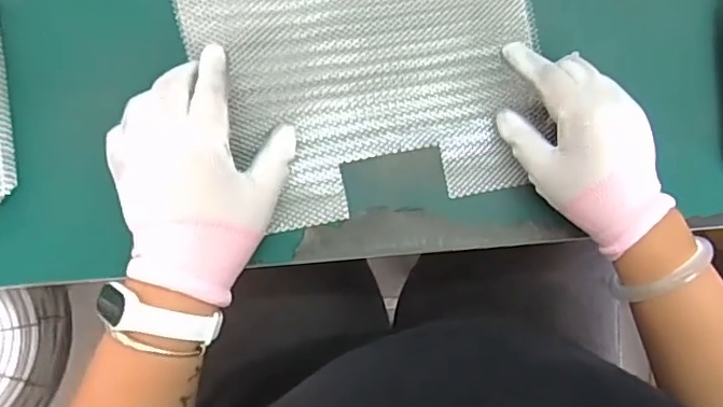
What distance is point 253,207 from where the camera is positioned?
0.409 meters

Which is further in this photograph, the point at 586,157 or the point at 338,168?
the point at 338,168

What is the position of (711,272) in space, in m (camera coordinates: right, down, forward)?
(0.247, 0.048, 0.391)

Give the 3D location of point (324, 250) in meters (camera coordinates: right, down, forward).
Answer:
(-0.024, 0.035, 0.450)

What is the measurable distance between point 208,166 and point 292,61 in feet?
0.365

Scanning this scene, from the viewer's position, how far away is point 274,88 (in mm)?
449

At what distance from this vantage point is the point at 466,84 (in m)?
0.452

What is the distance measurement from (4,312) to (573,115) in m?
0.920

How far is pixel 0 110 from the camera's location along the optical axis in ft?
1.463

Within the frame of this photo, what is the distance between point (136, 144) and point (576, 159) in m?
0.282

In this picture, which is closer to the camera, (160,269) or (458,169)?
(160,269)

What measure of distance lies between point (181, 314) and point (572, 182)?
0.270 metres

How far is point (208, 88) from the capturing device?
406 mm

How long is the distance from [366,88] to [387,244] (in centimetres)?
11.6

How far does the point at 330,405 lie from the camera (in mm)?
294

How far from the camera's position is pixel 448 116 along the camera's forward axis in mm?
452

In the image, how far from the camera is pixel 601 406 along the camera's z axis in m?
0.286

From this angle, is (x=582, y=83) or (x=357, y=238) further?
(x=357, y=238)

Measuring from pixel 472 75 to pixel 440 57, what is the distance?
2.8 centimetres

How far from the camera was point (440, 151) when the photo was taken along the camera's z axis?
1.482 feet

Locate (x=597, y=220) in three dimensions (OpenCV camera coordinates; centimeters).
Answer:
(16.4, 1.1, 39.6)
